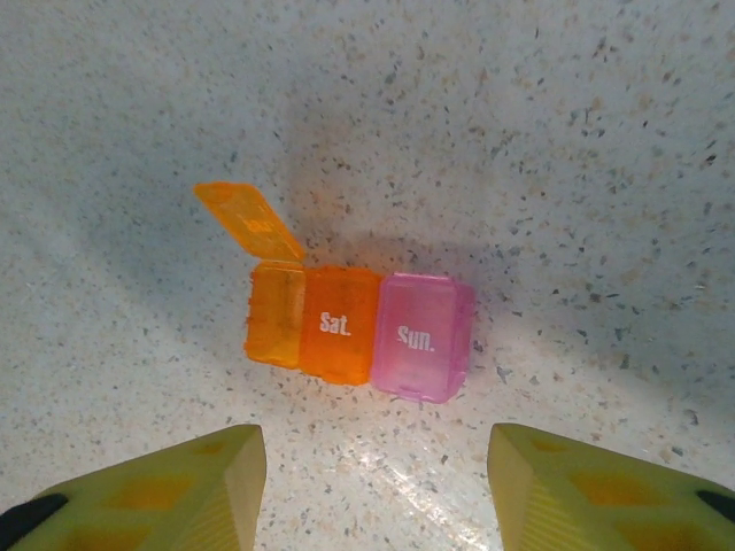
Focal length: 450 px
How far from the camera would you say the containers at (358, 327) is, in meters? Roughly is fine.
0.15 m.
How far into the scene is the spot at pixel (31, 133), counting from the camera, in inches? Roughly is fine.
12 in.
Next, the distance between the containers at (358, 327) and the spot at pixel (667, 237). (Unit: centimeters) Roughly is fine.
10 cm.
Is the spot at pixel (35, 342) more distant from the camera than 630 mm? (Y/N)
N.
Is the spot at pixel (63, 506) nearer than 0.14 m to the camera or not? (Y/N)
Y.
